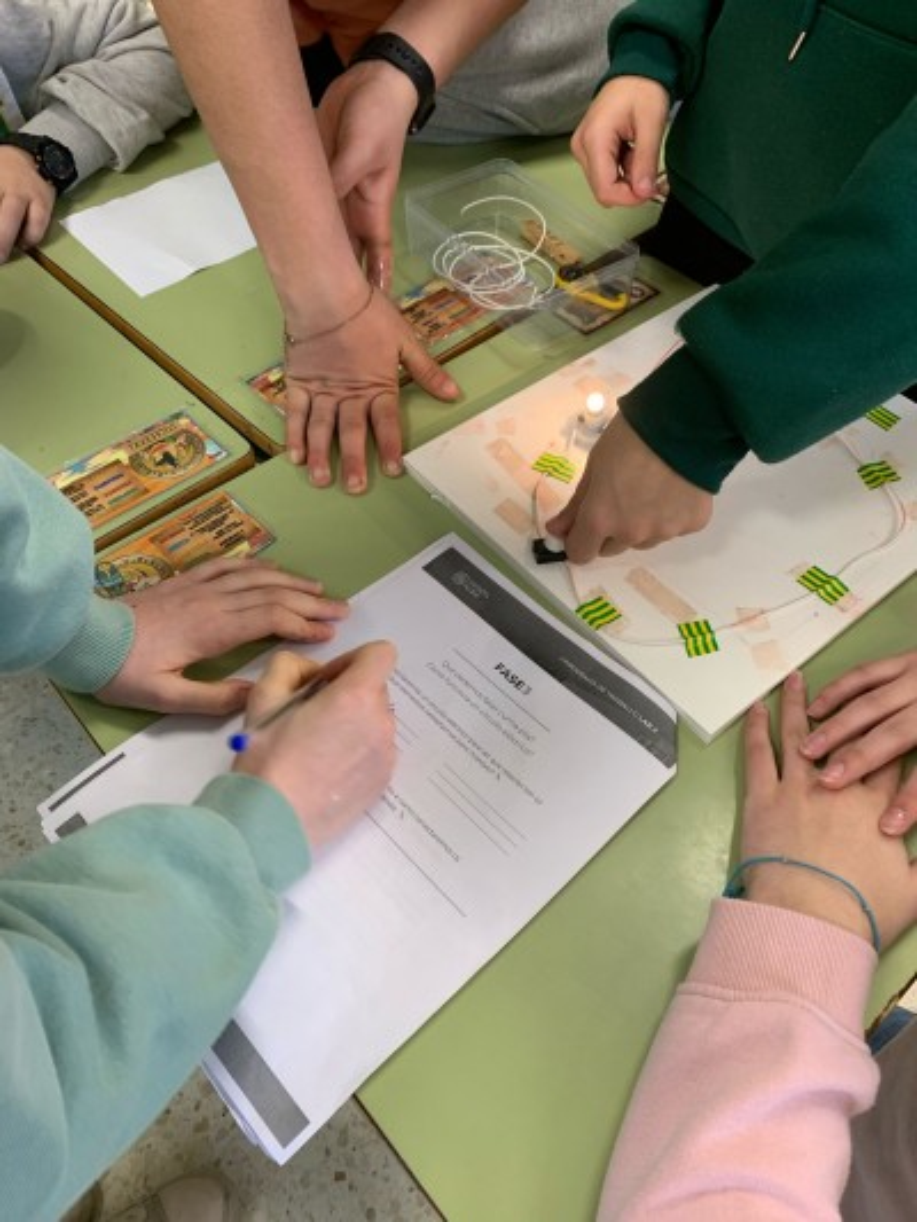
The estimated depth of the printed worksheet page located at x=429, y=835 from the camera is 55.6 centimeters.
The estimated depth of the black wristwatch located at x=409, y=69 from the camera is 79.8 centimeters.
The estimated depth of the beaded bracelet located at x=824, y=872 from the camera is 53.5 centimeters.
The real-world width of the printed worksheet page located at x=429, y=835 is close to 19.9 centimeters.
